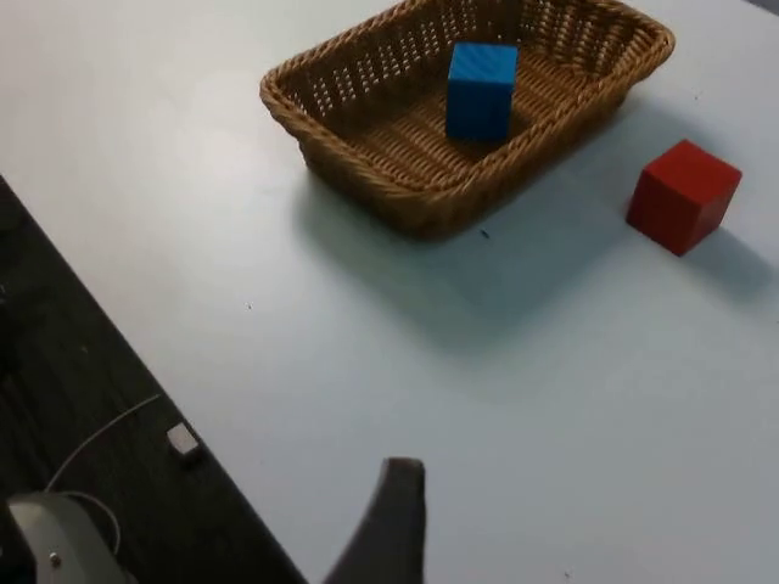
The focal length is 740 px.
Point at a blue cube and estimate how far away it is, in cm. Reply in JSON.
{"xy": [481, 89], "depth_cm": 56.4}
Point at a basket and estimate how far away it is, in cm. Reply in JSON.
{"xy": [354, 177], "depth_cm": 50.2}
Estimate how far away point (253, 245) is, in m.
0.547
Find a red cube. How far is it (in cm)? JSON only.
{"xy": [682, 196], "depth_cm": 50.4}
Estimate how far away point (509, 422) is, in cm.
45.1
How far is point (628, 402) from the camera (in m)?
0.459
